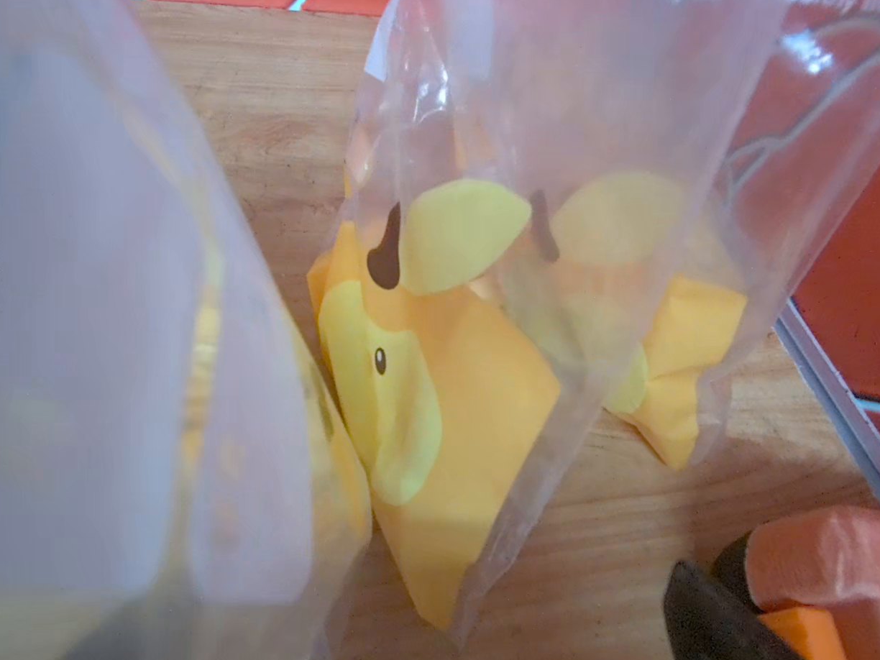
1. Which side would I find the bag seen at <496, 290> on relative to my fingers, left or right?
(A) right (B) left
(A)
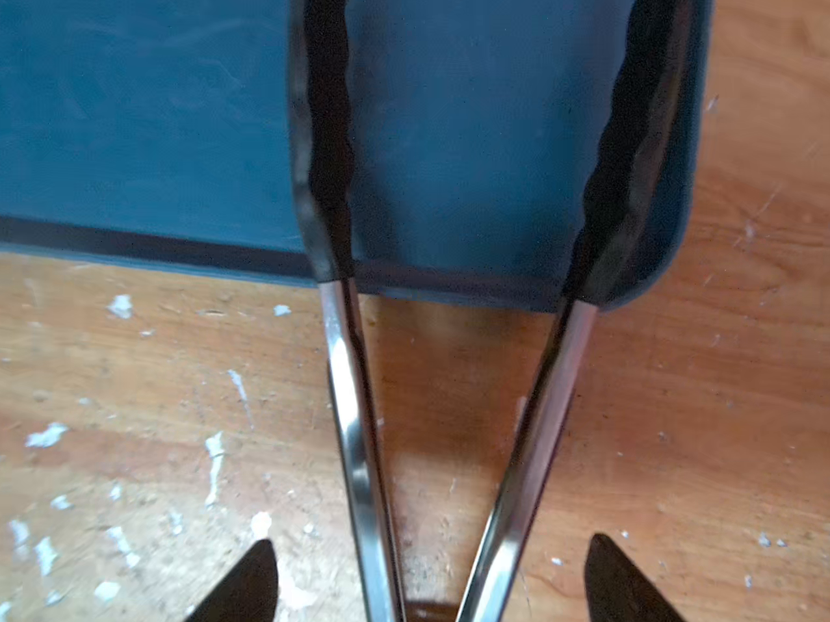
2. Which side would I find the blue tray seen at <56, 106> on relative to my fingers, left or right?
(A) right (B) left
(B)
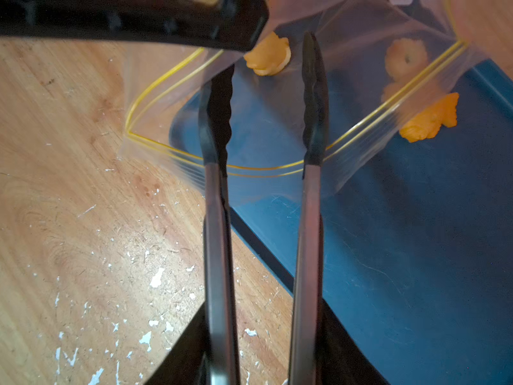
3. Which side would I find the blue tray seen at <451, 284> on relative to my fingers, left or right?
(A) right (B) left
(A)
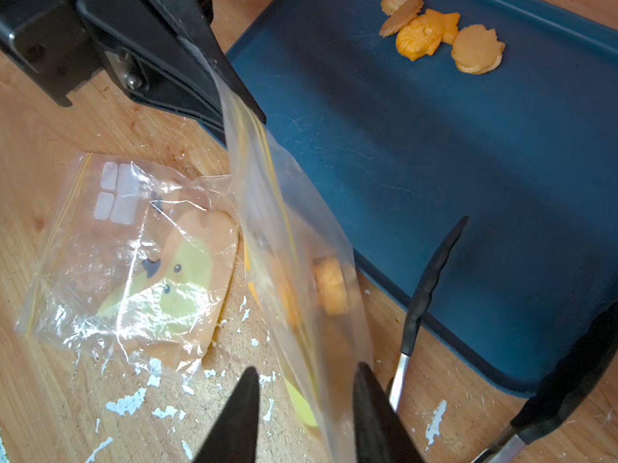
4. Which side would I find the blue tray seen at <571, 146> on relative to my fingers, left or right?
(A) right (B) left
(A)
